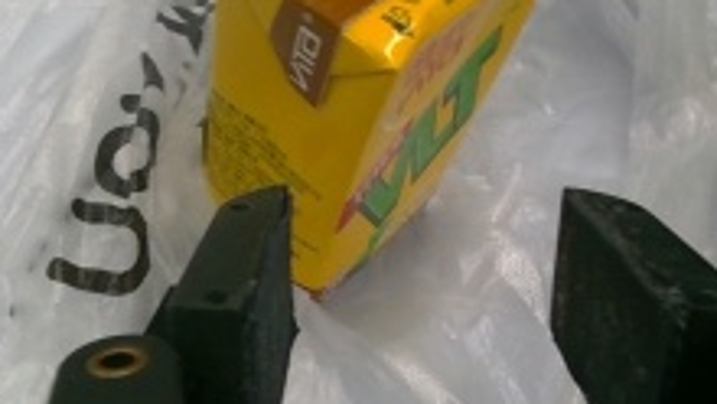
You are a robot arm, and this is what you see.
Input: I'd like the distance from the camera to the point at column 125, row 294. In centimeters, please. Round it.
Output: 18
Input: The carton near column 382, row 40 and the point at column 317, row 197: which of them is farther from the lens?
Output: point at column 317, row 197
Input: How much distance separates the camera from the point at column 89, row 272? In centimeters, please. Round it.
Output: 18
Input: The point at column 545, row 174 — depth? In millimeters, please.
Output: 248
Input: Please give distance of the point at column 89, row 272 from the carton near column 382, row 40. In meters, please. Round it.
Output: 0.11
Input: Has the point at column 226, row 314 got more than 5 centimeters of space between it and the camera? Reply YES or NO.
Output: YES
